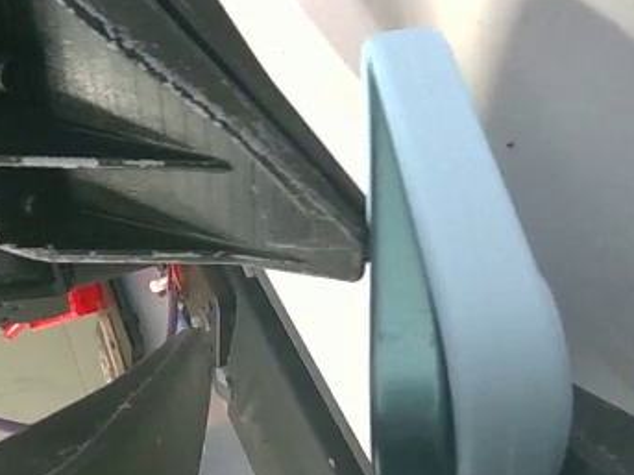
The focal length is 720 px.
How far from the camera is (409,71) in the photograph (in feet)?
0.34

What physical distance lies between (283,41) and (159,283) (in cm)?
31.8

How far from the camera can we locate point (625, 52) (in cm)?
11.0

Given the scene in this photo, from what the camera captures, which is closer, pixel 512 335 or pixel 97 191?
pixel 512 335

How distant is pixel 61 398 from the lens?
8.864 feet

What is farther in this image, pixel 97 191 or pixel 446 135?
pixel 97 191

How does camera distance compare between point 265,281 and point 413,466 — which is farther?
point 265,281

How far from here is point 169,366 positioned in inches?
4.67

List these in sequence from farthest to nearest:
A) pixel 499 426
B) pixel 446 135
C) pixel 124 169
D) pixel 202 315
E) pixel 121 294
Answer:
pixel 121 294 → pixel 202 315 → pixel 124 169 → pixel 446 135 → pixel 499 426

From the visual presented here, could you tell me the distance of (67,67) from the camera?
0.469 ft

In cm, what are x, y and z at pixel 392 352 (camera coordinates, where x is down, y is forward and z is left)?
(1.4, 8.8, -0.9)

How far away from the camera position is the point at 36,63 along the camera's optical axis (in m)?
0.14

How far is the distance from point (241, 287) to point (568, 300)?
0.754 feet

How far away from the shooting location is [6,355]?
2.75m

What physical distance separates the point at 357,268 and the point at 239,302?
8.28 inches

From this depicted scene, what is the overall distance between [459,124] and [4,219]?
0.10 meters

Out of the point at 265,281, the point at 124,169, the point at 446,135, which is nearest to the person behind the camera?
the point at 446,135

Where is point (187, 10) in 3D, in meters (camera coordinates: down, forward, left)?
(-0.043, 0.139, 0.025)

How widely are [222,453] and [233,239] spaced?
0.40 m

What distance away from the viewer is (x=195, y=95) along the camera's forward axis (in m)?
0.14

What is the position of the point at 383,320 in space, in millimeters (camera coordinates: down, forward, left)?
(11, 91, -8)

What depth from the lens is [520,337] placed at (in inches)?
2.95

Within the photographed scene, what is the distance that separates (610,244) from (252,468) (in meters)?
0.34
